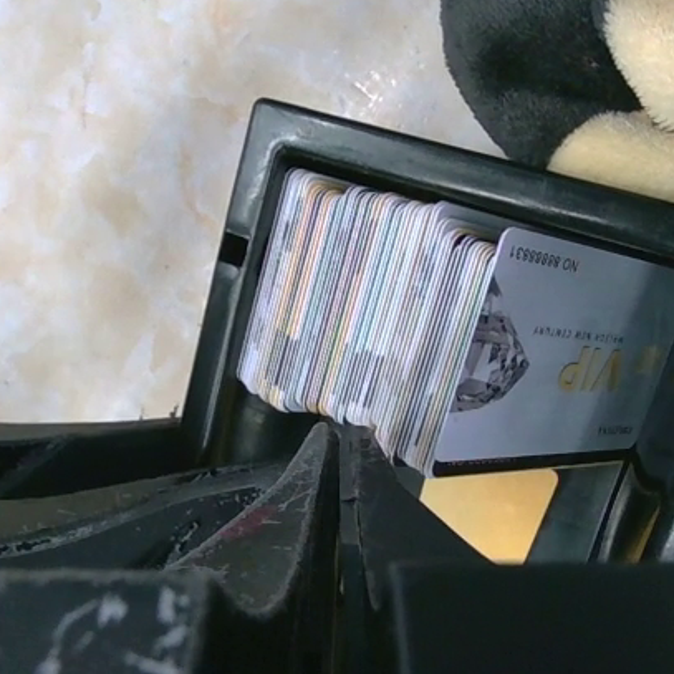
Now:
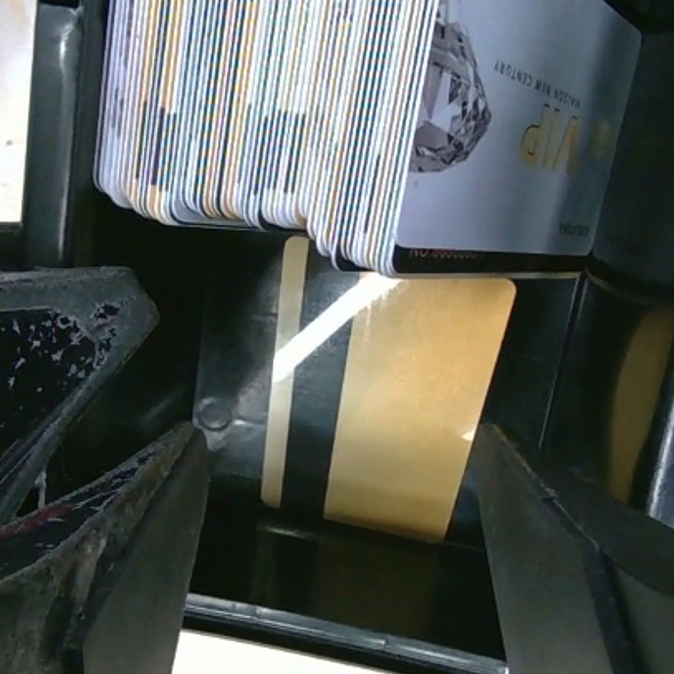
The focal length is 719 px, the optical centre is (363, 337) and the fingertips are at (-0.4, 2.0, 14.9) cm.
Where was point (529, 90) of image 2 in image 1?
[568, 340]
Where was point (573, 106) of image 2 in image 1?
[615, 342]
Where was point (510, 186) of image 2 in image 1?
[545, 408]
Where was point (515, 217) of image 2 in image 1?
[549, 430]
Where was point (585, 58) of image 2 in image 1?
[629, 306]
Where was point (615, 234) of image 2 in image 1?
[649, 435]
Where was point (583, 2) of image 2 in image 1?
[628, 269]
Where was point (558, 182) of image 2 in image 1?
[597, 398]
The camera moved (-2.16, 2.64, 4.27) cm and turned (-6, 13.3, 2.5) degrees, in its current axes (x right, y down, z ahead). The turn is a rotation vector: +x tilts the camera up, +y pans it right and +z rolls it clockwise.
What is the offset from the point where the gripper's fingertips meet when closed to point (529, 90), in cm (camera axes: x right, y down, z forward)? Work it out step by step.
Same point in image 1: (568, 340)
Lens distortion: small
With the camera's turn undone = (568, 340) rotated by (6, -13.3, -2.5) degrees = (395, 260)
Shift in y = 260 - 90 = 170 px
Pixels from centre = 260 - 337 = -77 px
Depth = (focal length * move down - pixels from centre * move ahead) / shift = (719 * 2.64 - (-77) * 4.27) / 170 = (1898.16 - (-328.79)) / 170 = 2226.95 / 170 = 13.1 cm
Right of the camera = (x - centre x) * depth / focal length = (529 - 363) * 13.1 / 719 = 3.0 cm
Down from the camera = (y - centre y) * depth / focal length = (90 - 337) * 13.1 / 719 = -4.5 cm
From the fingertips = (right, down, depth) - fingertips = (3.0, -4.5, 13.1) - (-0.4, 2.0, 14.9) = (3.4, -6.5, -1.8) cm
Between the fingers? no
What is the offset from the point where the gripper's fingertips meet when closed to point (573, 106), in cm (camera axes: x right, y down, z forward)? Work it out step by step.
Same point in image 1: (615, 342)
Lens distortion: small
With the camera's turn undone = (615, 342) rotated by (6, -13.3, -2.5) degrees = (438, 261)
Shift in y = 261 - 106 = 155 px
Pixels from centre = 261 - 337 = -76 px
Depth = (focal length * move down - pixels from centre * move ahead) / shift = (719 * 2.64 - (-76) * 4.27) / 155 = (1898.16 - (-324.52)) / 155 = 2222.68 / 155 = 14.3 cm
Right of the camera = (x - centre x) * depth / focal length = (573 - 363) * 14.3 / 719 = 4.2 cm
Down from the camera = (y - centre y) * depth / focal length = (106 - 337) * 14.3 / 719 = -4.6 cm
From the fingertips = (right, down, depth) - fingertips = (4.2, -4.6, 14.3) - (-0.4, 2.0, 14.9) = (4.6, -6.6, -0.6) cm
Between the fingers? no
